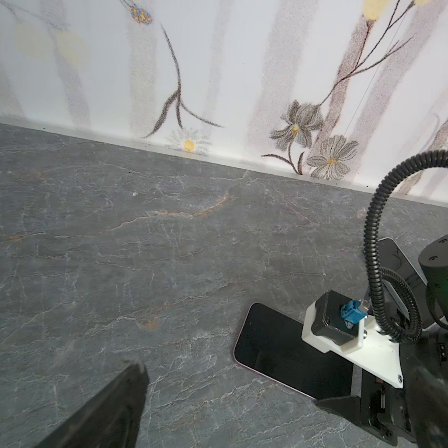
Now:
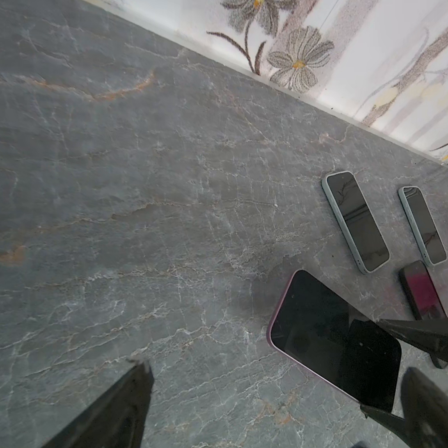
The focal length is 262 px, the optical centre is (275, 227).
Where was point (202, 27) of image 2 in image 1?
[258, 153]
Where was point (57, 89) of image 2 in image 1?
[173, 215]
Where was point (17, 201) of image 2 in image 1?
[153, 288]
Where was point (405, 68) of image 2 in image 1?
[426, 144]
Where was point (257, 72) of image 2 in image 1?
[300, 173]
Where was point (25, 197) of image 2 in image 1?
[157, 285]
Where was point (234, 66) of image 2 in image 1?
[282, 173]
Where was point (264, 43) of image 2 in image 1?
[303, 153]
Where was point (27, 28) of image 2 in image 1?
[158, 183]
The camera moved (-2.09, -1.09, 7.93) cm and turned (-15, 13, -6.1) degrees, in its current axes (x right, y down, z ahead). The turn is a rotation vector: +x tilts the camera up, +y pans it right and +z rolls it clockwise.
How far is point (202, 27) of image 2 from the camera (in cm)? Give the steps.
Same point in image 1: (258, 153)
Lens distortion: small, but non-square pixels can throw off triangulation
Estimated depth ≈ 36.6 cm
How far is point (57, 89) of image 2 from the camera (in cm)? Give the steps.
Same point in image 1: (173, 215)
Lens distortion: small, but non-square pixels can throw off triangulation
Estimated depth ≈ 23.9 cm
